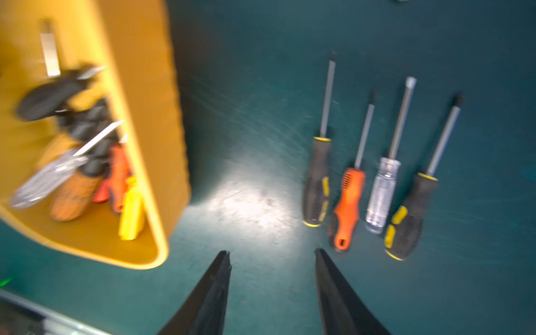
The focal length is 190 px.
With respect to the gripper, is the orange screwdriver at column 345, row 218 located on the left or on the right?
Right.
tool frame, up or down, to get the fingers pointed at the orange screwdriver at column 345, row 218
Down.
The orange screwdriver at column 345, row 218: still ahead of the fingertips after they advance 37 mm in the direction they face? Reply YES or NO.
YES.
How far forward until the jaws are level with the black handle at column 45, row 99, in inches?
~3.8 in.
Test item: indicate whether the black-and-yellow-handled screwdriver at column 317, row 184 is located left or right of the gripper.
Right.
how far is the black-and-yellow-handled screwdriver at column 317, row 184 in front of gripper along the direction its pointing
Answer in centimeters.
~8.9 cm.
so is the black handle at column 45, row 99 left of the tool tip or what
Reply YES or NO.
YES.
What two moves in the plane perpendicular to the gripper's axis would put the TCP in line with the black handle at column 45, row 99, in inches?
7.3 in to the left / 2.4 in up.
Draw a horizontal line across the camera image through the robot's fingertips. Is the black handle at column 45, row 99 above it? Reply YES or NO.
YES.
